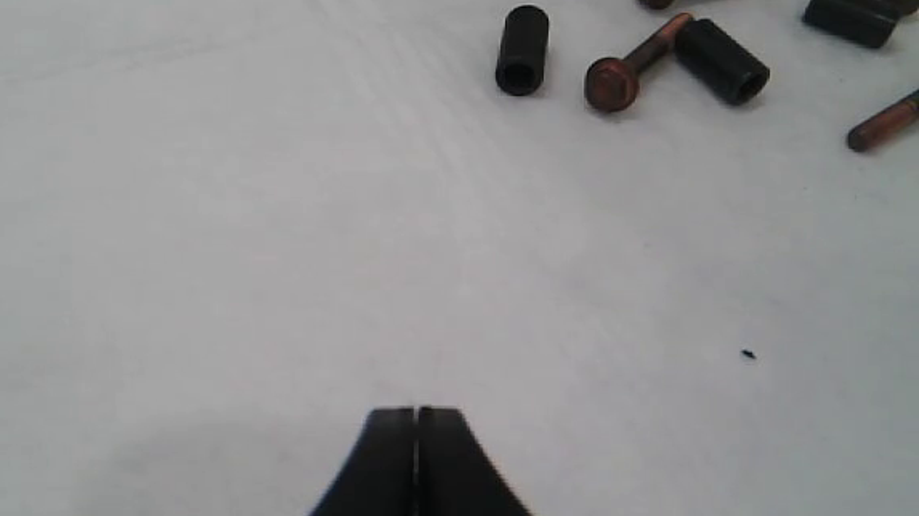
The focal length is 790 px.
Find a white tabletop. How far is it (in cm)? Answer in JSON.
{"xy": [183, 194], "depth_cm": 25.0}
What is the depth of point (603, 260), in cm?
25.0
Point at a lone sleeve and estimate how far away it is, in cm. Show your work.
Location: (522, 50)
Endpoints: (499, 48), (546, 53)
Span in pixels = sqrt((546 - 499)^2 + (53 - 48)^2) = 47 px
True span: about 1.7 cm
Depth = focal length * true span / span in pixels = 790 * 1.7 / 47 = 28.6 cm
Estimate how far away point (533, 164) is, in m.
0.273
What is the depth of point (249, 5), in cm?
31.2
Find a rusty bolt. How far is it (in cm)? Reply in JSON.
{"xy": [634, 66], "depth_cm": 29.9}
